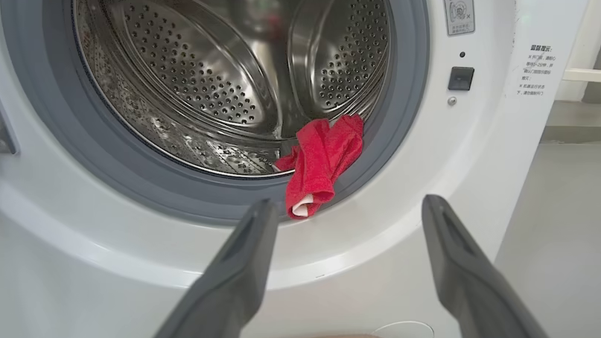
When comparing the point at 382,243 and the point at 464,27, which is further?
the point at 382,243

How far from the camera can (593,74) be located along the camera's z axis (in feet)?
4.09

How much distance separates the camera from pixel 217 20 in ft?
2.10

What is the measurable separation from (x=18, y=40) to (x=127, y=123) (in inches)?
5.33

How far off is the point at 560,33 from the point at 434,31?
0.11 meters

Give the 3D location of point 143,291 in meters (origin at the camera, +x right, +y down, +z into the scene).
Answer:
(-0.167, 0.133, 0.420)

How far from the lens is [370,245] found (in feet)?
1.35

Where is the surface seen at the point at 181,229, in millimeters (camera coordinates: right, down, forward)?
(-122, 64, 403)

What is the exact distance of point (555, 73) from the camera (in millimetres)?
299

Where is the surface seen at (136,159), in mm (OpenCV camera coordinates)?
(-162, -9, 395)

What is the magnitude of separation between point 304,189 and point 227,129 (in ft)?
1.49

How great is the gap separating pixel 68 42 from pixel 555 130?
4.720 ft

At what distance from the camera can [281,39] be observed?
64.6 cm

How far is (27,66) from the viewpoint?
31.3cm

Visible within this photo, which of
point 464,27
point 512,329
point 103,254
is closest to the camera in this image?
point 512,329

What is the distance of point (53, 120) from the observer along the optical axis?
336 millimetres

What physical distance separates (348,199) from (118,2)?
1.709ft

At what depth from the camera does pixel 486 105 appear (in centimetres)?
32.8

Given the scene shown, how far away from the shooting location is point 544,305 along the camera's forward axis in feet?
2.10

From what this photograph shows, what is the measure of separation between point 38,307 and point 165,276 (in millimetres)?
137

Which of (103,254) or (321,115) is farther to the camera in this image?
(321,115)

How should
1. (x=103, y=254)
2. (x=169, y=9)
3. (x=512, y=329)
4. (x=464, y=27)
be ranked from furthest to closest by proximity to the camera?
1. (x=169, y=9)
2. (x=103, y=254)
3. (x=464, y=27)
4. (x=512, y=329)
